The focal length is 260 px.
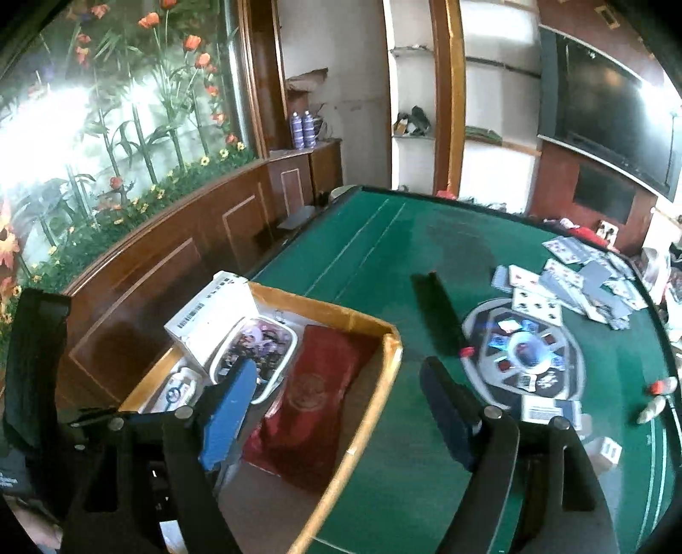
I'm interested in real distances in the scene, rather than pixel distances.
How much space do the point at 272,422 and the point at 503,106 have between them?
1.658 meters

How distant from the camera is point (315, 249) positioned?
448mm

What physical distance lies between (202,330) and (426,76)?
61.46 inches

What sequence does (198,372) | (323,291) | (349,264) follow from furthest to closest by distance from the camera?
1. (349,264)
2. (323,291)
3. (198,372)

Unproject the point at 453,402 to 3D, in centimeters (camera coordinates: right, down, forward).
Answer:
(3.9, 3.9, 7.8)

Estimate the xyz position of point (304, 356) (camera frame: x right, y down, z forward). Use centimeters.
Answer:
(-3.3, 6.9, 25.3)

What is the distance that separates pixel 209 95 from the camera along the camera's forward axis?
846 millimetres

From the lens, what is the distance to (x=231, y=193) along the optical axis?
3.494ft

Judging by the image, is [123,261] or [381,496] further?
[123,261]

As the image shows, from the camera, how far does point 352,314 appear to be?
0.270 m

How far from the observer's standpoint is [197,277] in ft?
3.287

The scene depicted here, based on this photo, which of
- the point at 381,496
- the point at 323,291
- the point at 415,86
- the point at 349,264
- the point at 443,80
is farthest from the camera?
the point at 415,86

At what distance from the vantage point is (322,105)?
141.0 cm

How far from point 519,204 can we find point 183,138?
5.970ft

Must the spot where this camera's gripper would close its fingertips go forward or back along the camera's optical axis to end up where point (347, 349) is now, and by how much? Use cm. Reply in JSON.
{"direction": "forward", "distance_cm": 12.6}

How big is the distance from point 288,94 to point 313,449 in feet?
5.415

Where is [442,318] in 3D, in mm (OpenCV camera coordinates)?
(131, 39, 309)

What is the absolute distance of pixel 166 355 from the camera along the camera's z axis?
0.790 feet

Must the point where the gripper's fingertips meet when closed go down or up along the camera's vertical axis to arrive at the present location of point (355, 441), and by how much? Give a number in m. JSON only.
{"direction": "down", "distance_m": 0.077}

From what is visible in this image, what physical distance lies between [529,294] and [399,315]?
21.5 centimetres

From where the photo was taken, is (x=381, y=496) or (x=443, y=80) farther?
(x=443, y=80)

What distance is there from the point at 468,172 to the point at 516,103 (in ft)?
1.811

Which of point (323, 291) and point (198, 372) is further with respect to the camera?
point (323, 291)

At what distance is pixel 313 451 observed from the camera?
0.588 feet

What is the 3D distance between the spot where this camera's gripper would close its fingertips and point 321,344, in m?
0.138

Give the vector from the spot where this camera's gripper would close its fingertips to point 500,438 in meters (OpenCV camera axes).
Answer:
(0.047, 0.008, -0.072)

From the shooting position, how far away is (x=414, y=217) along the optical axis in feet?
1.712
